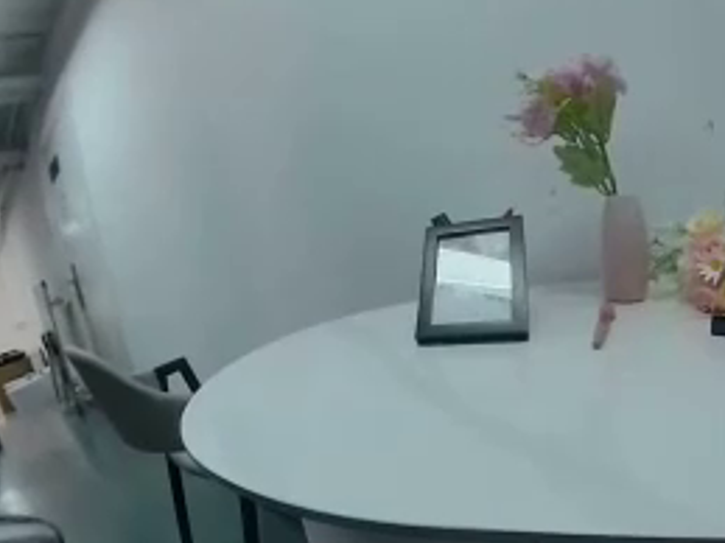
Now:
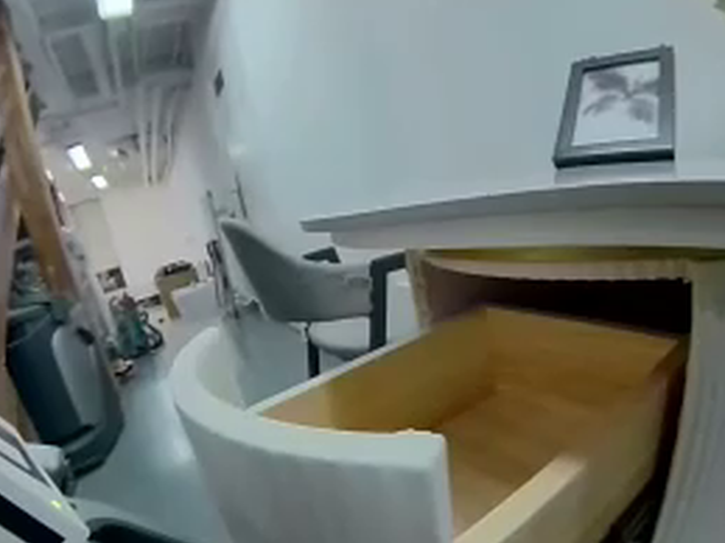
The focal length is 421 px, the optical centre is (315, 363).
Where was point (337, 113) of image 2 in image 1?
[180, 215]
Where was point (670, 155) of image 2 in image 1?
[524, 336]
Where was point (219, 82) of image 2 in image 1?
[55, 167]
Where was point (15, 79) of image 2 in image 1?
out of view
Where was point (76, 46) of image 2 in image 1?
out of view
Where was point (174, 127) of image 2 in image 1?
[5, 207]
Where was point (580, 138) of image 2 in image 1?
[439, 317]
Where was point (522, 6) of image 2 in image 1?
[366, 135]
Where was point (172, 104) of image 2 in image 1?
[3, 185]
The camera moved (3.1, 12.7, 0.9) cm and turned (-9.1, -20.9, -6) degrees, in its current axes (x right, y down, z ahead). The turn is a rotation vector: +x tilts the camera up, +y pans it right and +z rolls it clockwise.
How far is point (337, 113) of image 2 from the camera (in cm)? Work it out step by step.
In image 1: (180, 215)
Lens distortion: too large to triangulate
Estimated depth ≈ 145.9 cm
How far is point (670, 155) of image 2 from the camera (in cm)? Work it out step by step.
In image 1: (524, 336)
Lens distortion: too large to triangulate
Estimated depth ≈ 28.0 cm
